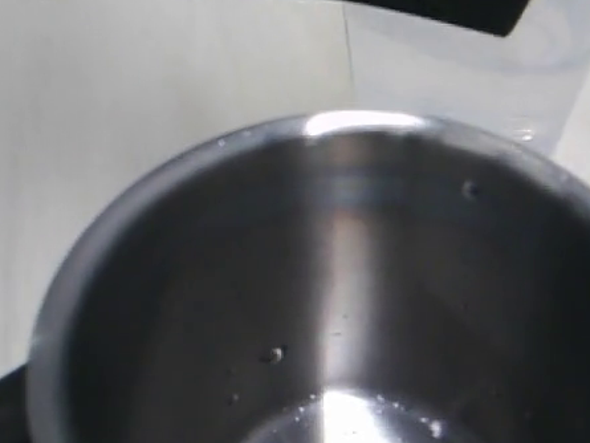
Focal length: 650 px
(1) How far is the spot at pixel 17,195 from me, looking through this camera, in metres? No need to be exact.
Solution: About 0.27 m.
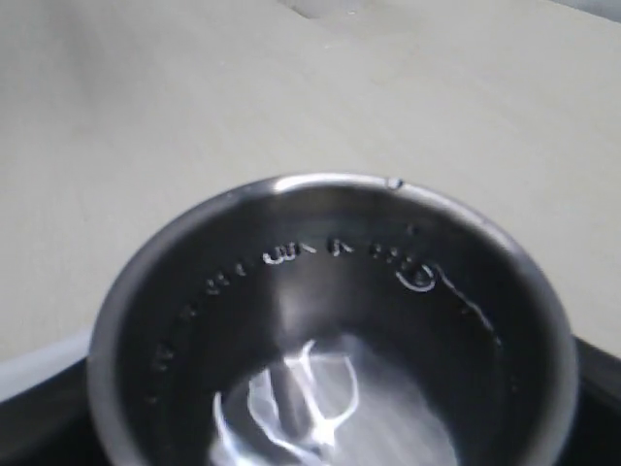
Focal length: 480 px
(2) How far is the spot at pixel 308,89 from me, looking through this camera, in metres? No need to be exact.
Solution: About 0.33 m.
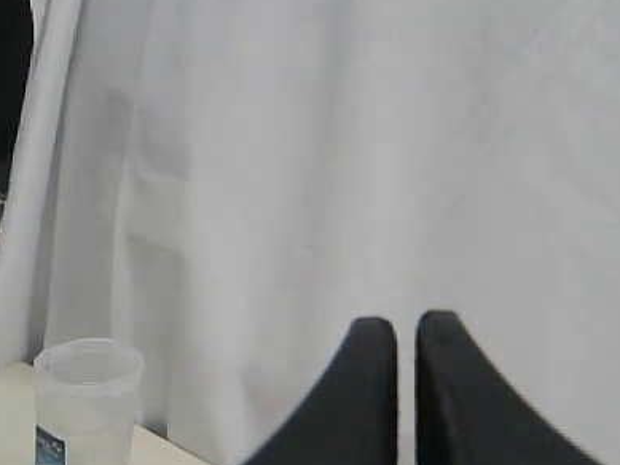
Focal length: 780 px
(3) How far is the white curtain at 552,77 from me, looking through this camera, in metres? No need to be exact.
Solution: About 0.64 m.
